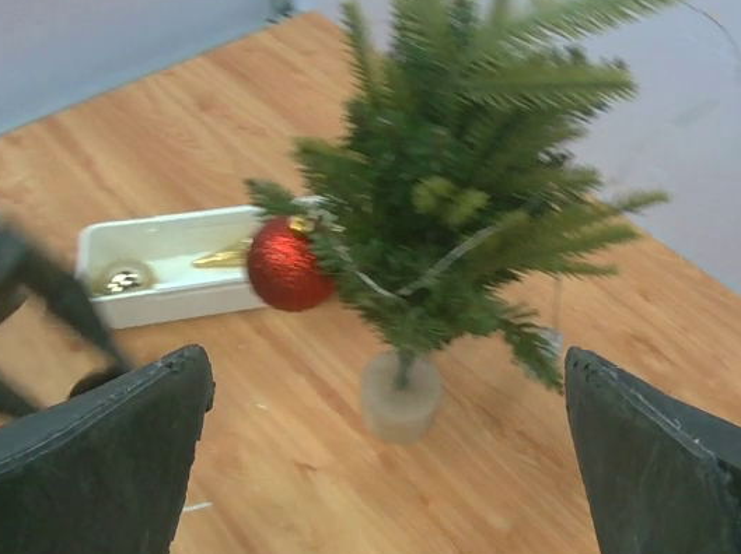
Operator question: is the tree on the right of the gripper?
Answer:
yes
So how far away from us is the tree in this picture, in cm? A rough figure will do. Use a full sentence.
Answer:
From where the picture was taken, the tree is about 29 centimeters away.
